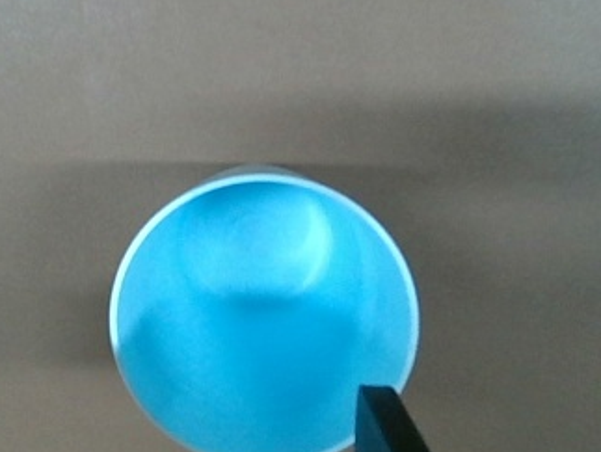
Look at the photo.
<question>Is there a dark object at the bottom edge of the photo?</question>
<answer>Yes, there is.</answer>
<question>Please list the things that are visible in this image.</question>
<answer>A blue cup, a dark gripper tip, and a grayish-brown surface</answer>
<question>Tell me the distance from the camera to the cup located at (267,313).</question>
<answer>About 26.5 centimeters.</answer>
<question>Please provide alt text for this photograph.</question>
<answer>An empty blue cup seen from above against a plain grayish-brown surface.</answer>
